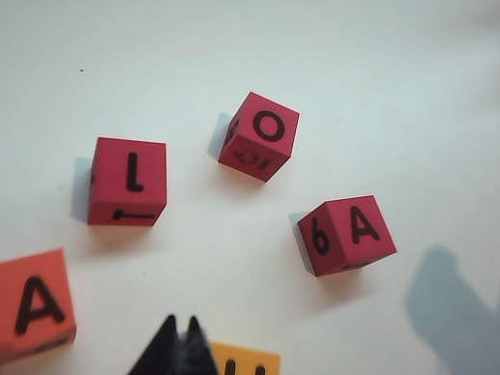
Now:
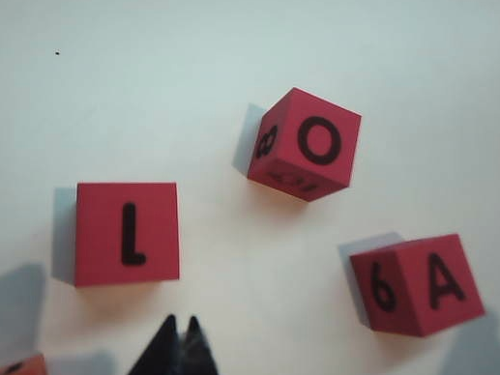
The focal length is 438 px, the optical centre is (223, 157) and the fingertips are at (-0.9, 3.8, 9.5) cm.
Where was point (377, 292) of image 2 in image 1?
[317, 241]
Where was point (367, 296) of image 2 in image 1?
[310, 247]
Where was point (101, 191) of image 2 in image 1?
[113, 143]
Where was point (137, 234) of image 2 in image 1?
[138, 172]
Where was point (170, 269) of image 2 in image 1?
[161, 197]
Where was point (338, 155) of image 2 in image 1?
[282, 135]
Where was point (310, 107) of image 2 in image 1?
[262, 105]
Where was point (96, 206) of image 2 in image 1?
[109, 152]
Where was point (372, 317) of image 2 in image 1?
[314, 264]
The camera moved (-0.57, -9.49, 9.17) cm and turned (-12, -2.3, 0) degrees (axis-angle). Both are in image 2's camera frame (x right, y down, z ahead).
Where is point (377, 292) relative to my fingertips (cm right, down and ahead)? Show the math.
Same point in image 1: (317, 241)
Lens distortion: small
Corrected for the turn = (317, 241) rotated by (12, 2.3, 0) degrees = (334, 149)
Disparity in y = 149 - 292 = -143 px
Pixels from centre = 149 - 157 = -8 px
Depth = (focal length × move down - pixels from centre × move ahead) / disparity = (438 × (-9.49) - (-8) × 9.17) / (-143) = (-4156.62 - (-73.36)) / (-143) = -4083.26 / (-143) = 28.6 cm
Right of the camera = (x - centre x) × depth / focal length = (377 - 223) × 28.6 / 438 = 10.1 cm
Down from the camera = (y - centre y) × depth / focal length = (292 - 157) × 28.6 / 438 = 8.8 cm
From the fingertips = (right, down, depth) - fingertips = (10.1, 8.8, 28.6) - (-0.9, 3.8, 9.5) = (11.0, 5.0, 19.1) cm
Would closing now pinch that exact spot? no
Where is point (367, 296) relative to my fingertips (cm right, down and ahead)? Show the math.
Same point in image 1: (310, 247)
Lens distortion: small
Corrected for the turn = (310, 247) rotated by (12, 2.3, 0) degrees = (326, 154)
Disparity in y = 154 - 296 = -142 px
Pixels from centre = 154 - 157 = -3 px
Depth = (focal length × move down - pixels from centre × move ahead) / disparity = (438 × (-9.49) - (-3) × 9.17) / (-142) = (-4156.62 - (-27.51)) / (-142) = -4129.11 / (-142) = 29.1 cm
Right of the camera = (x - centre x) × depth / focal length = (367 - 223) × 29.1 / 438 = 9.6 cm
Down from the camera = (y - centre y) × depth / focal length = (296 - 157) × 29.1 / 438 = 9.2 cm
From the fingertips = (right, down, depth) - fingertips = (9.6, 9.2, 29.1) - (-0.9, 3.8, 9.5) = (10.5, 5.4, 19.6) cm
Would closing now pinch that exact spot? no
